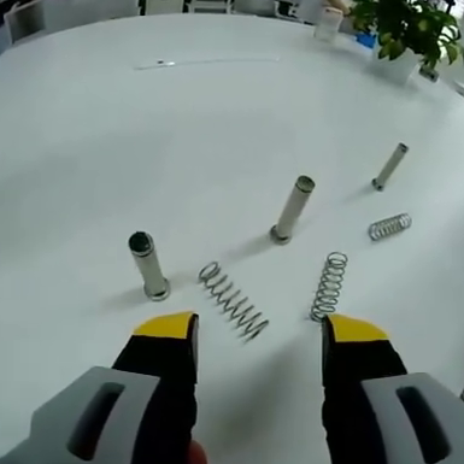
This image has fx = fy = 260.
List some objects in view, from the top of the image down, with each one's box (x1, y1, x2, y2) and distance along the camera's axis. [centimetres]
1. white cup: [315, 7, 343, 42], 71.5 cm
2. metal cylindrical pin: [371, 142, 409, 190], 25.7 cm
3. metal cylindrical pin: [270, 176, 316, 245], 18.2 cm
4. metal spring: [368, 213, 412, 241], 21.4 cm
5. metal cylindrical pin: [128, 231, 170, 301], 10.0 cm
6. metal spring: [310, 252, 348, 322], 16.5 cm
7. metal spring: [198, 262, 269, 341], 14.7 cm

